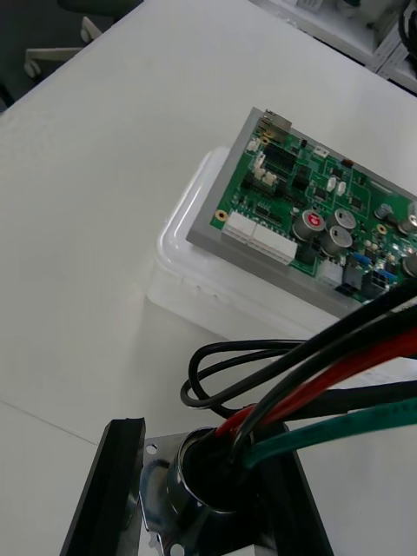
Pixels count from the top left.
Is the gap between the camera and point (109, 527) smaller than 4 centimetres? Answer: nope
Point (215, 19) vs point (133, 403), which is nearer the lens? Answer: point (133, 403)
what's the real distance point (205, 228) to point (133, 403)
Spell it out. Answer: seventeen centimetres
